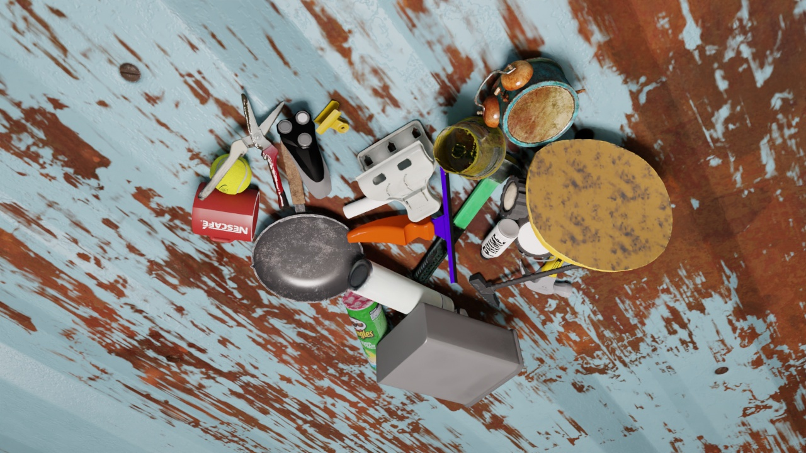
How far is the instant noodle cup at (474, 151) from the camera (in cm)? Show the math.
Opposite edges: (433, 148), (506, 148)
True span across the line of sight ≈ 10.9 cm
Span in the image = 506 − 433 = 73 px
Focal length ≈ 580 px
Distance = focal length × true span ÷ span in the image = 580 × 10.9 ÷ 73 = 86.6 cm
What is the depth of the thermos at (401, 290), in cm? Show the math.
Opposite edges: (352, 266), (454, 311)
True span across the line of sight ≈ 21.2 cm
Span in the image = √((454 − 352)² + (311 − 266)²) = 111 px
Distance = focal length × true span ÷ span in the image = 580 × 21.2 ÷ 111 = 110.8 cm
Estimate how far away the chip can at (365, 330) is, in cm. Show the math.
Opposite edges: (344, 293), (375, 367)
True span across the line of sight ≈ 16.7 cm
Span in the image = √((375 − 344)² + (367 − 293)²) = 80 px
Distance = focal length × true span ÷ span in the image = 580 × 16.7 ÷ 80 = 121.1 cm
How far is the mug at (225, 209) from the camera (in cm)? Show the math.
Opposite edges: (191, 212), (258, 212)
True span across the line of sight ≈ 11.4 cm
Span in the image = 258 − 191 = 67 px
Distance = focal length × true span ÷ span in the image = 580 × 11.4 ÷ 67 = 98.7 cm
